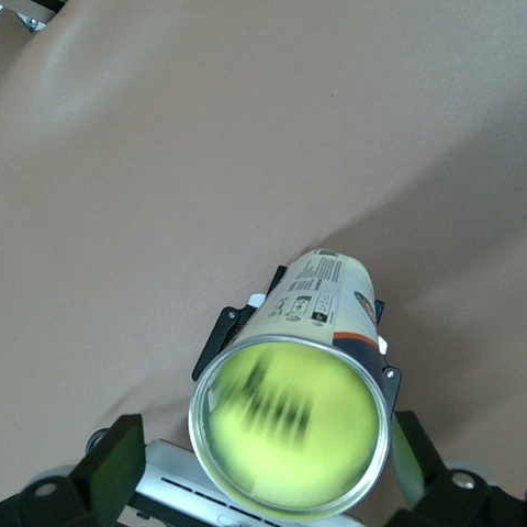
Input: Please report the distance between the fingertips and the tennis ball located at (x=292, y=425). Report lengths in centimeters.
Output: 2.0 centimeters
